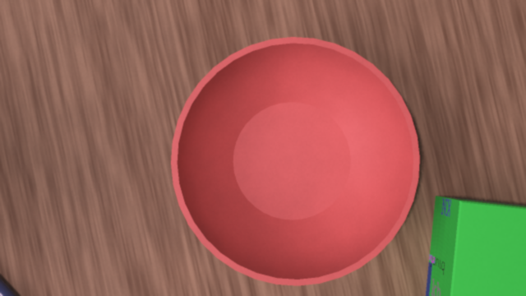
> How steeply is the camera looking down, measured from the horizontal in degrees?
About 88 degrees
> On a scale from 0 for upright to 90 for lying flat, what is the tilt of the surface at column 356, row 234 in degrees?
About 36 degrees
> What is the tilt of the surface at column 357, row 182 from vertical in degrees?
About 56 degrees
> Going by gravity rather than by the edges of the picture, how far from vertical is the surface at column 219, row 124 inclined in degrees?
About 47 degrees
